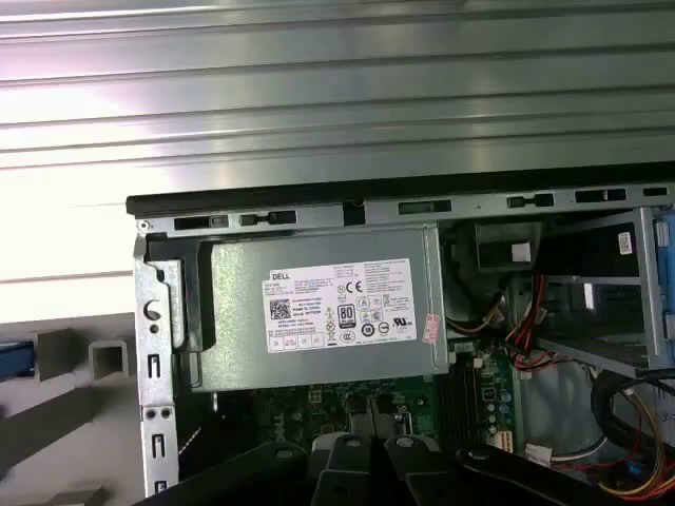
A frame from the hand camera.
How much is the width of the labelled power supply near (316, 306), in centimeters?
7.7cm
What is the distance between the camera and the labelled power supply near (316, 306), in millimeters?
216mm
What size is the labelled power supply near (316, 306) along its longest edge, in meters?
0.118m
